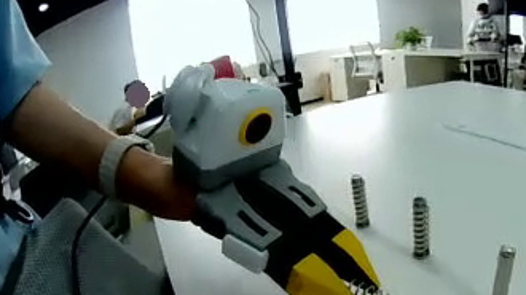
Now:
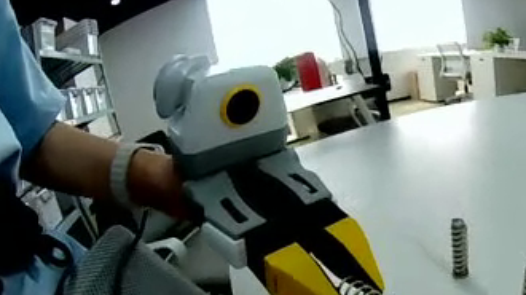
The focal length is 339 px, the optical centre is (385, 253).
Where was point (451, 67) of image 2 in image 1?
[363, 67]
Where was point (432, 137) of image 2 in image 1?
[346, 125]
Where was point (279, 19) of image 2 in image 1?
[198, 24]
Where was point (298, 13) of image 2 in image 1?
[217, 17]
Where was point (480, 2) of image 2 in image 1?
[395, 2]
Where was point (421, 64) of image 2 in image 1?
[333, 65]
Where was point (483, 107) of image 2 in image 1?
[394, 98]
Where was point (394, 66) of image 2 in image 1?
[307, 68]
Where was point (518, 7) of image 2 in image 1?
[433, 5]
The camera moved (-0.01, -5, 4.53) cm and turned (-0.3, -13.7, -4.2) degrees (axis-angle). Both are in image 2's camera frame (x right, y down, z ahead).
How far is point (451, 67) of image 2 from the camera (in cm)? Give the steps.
Match in image 1: (363, 67)
Lens distortion: too large to triangulate
Depth by eye: about 393.5 cm
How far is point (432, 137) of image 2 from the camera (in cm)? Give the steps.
Match in image 1: (346, 125)
Lens distortion: too large to triangulate
Depth by eye: about 68.5 cm
